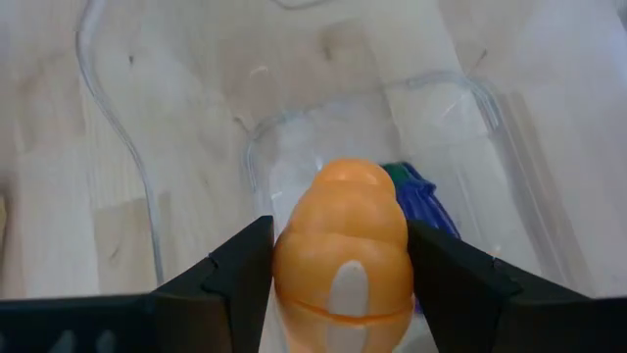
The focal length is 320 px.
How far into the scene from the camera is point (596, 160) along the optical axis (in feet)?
0.529

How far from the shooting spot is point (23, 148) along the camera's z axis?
7.79 inches

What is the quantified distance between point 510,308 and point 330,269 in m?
0.039

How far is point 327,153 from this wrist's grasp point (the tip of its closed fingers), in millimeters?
75

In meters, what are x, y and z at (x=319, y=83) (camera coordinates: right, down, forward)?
(0.002, -0.056, 0.184)

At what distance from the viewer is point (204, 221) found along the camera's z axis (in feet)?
0.583

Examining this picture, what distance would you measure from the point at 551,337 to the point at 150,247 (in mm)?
184

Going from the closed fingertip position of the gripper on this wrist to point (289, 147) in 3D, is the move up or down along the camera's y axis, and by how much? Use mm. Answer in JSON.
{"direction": "up", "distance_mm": 37}

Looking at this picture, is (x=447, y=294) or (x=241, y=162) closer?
(x=447, y=294)

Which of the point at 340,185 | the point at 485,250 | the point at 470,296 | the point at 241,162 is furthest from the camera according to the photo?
the point at 241,162

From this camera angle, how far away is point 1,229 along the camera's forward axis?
0.611ft

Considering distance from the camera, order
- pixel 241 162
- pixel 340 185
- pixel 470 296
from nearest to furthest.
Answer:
pixel 470 296
pixel 340 185
pixel 241 162

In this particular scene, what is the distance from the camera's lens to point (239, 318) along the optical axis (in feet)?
0.227

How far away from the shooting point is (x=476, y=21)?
0.181m

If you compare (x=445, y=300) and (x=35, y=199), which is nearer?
(x=445, y=300)

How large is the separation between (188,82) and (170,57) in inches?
0.88

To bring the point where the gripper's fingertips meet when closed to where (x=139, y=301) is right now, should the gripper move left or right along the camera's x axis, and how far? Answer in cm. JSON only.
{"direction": "left", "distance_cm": 3.1}

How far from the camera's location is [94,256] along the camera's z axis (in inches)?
7.12

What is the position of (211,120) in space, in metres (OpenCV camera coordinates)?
(-0.062, -0.035, 0.188)

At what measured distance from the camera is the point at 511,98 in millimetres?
171

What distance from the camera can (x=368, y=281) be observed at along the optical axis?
0.261 feet

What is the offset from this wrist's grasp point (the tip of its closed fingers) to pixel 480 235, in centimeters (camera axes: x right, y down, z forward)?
(7.4, 1.0, 5.2)

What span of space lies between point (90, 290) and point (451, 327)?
19.1 centimetres

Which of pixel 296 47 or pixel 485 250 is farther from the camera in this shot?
pixel 296 47

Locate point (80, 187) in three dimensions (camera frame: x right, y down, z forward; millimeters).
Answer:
(-142, 5, 189)

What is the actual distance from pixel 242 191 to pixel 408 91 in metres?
0.109
